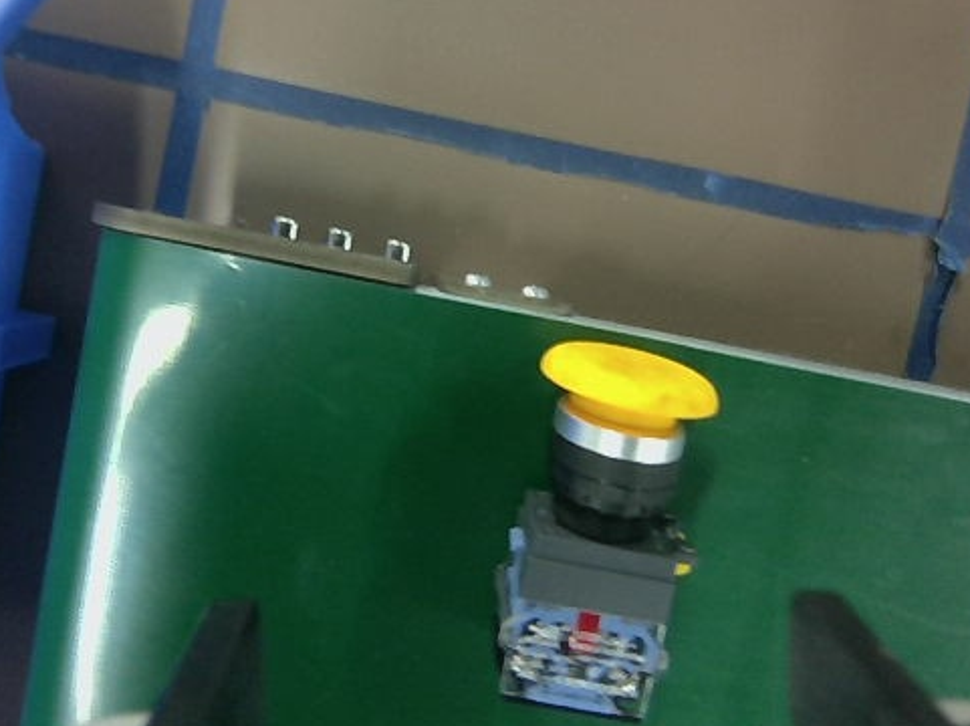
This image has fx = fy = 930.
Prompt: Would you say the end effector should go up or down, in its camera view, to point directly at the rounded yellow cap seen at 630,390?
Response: Up

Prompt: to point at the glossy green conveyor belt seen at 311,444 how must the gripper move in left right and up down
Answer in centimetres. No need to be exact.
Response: 5 cm to the left / 1 cm up

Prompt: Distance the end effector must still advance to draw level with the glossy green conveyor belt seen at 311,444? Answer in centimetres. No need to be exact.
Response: 8 cm

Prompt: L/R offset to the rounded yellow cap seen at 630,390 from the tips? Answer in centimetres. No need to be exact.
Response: 3 cm to the right

